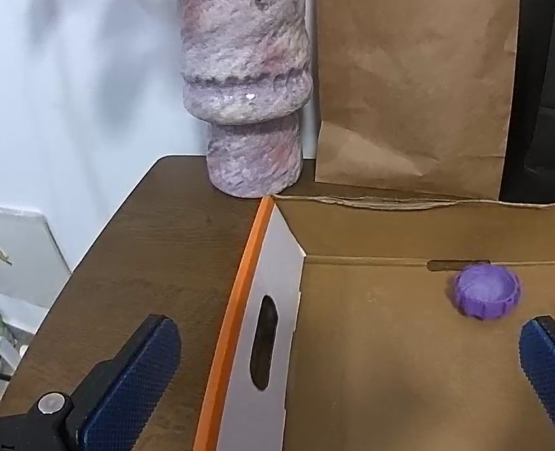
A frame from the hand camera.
I want the one farther from the camera, the surface at (537, 352) or the surface at (280, 290).
Answer:
The surface at (280, 290).
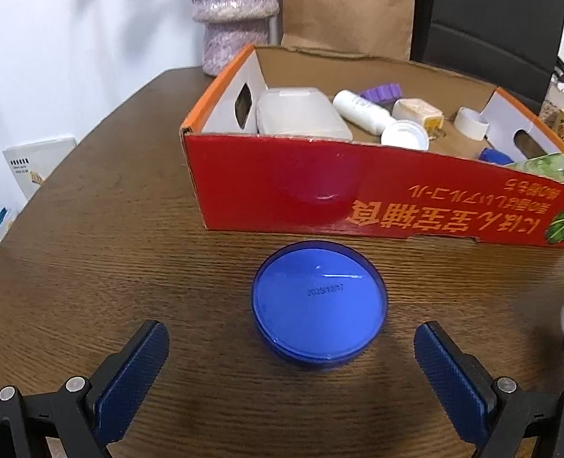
I want the one farther from the camera, the surface at (300, 127) or the surface at (350, 77).
Answer:
The surface at (350, 77).
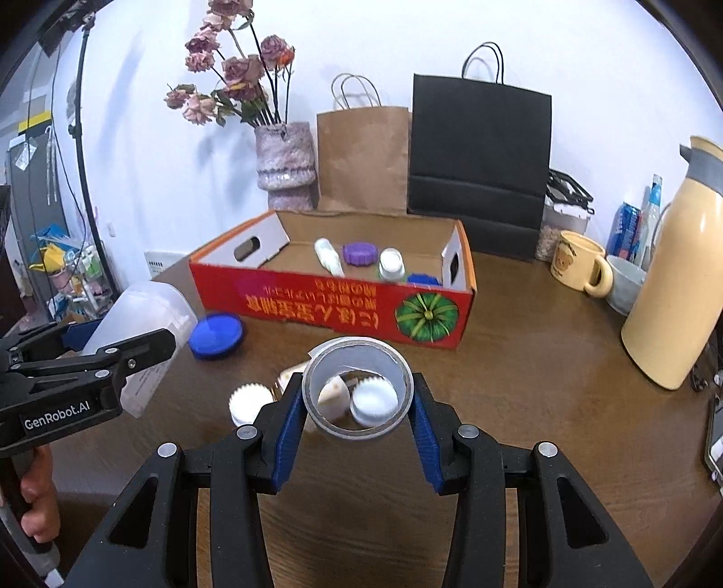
I want the one farther from the camera, the surface at (136, 206) or the surface at (477, 83).
Answer:
The surface at (136, 206).
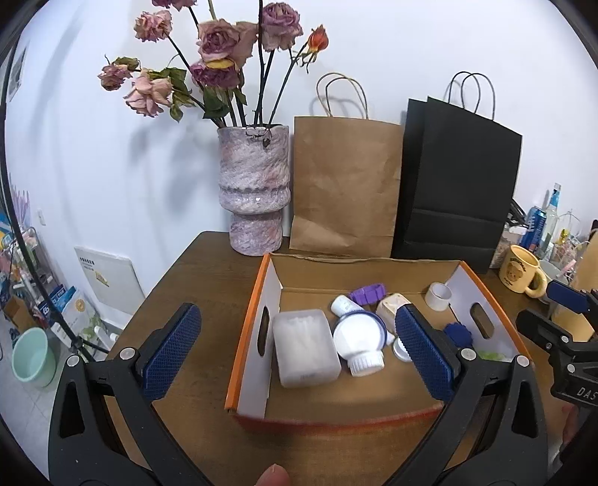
I want the one farther from the camera, the surface at (190, 371) or the surface at (117, 246).
Answer:
The surface at (117, 246).
